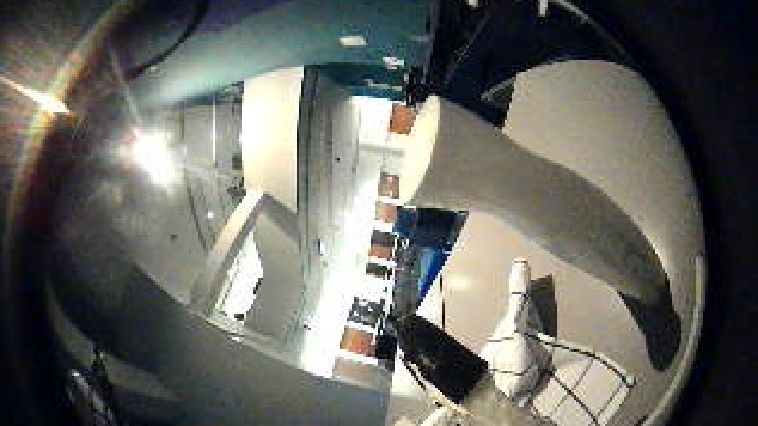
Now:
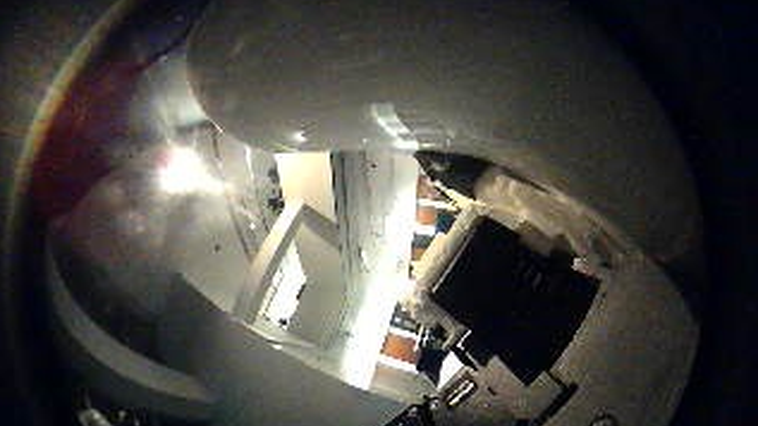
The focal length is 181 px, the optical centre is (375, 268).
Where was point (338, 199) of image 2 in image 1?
[300, 191]
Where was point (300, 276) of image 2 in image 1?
[257, 269]
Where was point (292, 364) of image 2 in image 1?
[254, 359]
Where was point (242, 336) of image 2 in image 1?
[202, 330]
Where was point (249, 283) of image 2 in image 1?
[206, 276]
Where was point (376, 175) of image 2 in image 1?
[340, 169]
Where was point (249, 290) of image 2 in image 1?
[206, 283]
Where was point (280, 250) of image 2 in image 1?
[238, 241]
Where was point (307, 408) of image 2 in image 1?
[270, 400]
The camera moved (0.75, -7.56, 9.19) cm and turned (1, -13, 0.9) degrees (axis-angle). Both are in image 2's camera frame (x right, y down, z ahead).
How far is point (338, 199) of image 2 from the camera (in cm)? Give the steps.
Match in image 1: (300, 191)
Lens distortion: too large to triangulate
Depth by eye ≈ 374.4 cm
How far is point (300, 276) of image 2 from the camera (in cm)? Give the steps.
Match in image 1: (257, 269)
Lens distortion: too large to triangulate
Depth by eye ≈ 533.4 cm
